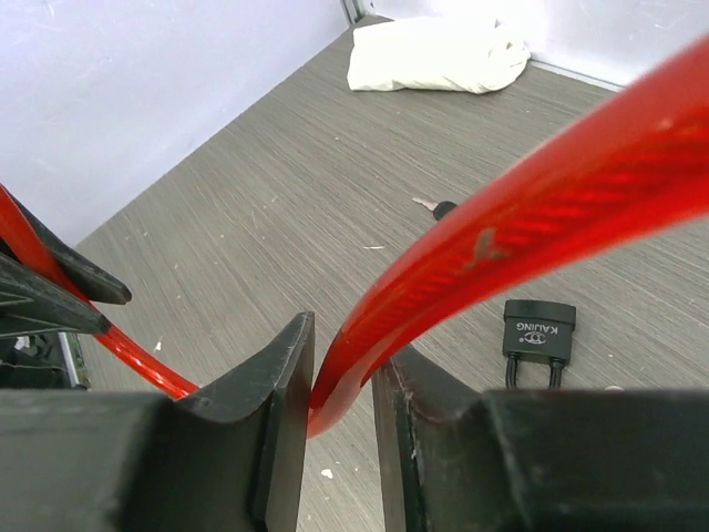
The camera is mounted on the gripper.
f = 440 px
I want the depth gap: how far behind pixel x=215, y=402 is pixel x=316, y=180 in meters? Just the number.

0.525

Say the depth of pixel x=503, y=166. Report lengths in meters. Just the number.

0.497

Kindly provide the distance between pixel x=34, y=29 and pixel x=316, y=180. Report lengths in meters. Just the number.

0.440

